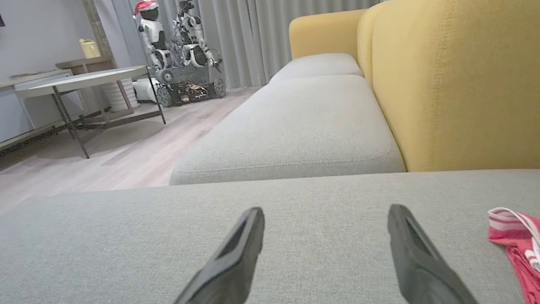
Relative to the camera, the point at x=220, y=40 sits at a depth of 3.88 meters.
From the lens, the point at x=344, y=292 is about 0.26 meters away.
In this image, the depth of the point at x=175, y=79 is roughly 3.46 meters.
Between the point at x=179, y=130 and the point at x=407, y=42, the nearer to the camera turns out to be the point at x=407, y=42.
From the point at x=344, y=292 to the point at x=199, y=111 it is 2.90 meters.
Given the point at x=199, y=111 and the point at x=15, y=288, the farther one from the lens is the point at x=199, y=111.
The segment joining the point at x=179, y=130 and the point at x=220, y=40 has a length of 1.81 meters.
